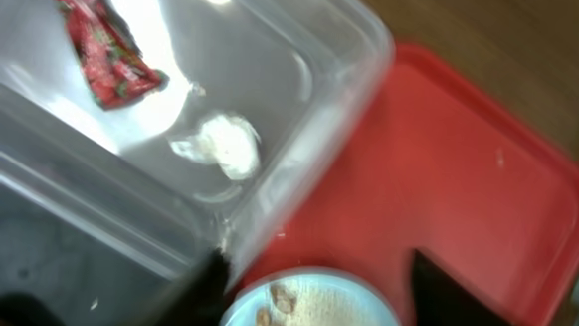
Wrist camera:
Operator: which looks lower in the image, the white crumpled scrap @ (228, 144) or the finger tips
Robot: The finger tips are lower in the image.
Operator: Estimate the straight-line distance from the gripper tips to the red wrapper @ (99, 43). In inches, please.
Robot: 9.9 in away.
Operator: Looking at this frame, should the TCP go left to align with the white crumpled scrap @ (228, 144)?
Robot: yes
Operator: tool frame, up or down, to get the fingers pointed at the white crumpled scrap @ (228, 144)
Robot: Shift down.
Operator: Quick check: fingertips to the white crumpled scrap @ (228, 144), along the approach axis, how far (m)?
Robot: Roughly 0.150 m.
